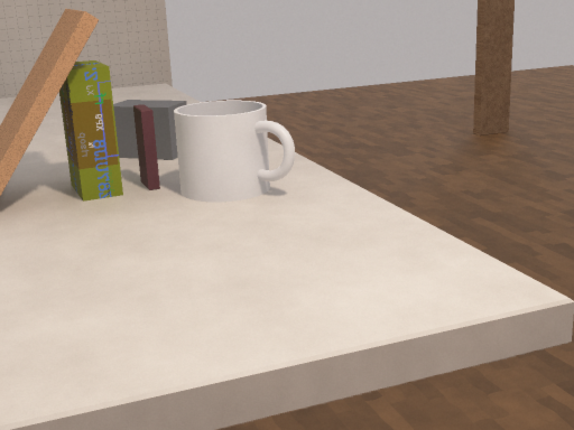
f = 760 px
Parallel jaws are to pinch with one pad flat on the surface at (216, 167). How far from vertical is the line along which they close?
90 deg
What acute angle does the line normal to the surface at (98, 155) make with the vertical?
90 deg
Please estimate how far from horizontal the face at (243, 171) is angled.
90 deg
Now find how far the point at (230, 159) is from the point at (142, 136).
4in
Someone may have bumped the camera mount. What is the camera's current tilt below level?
18 deg
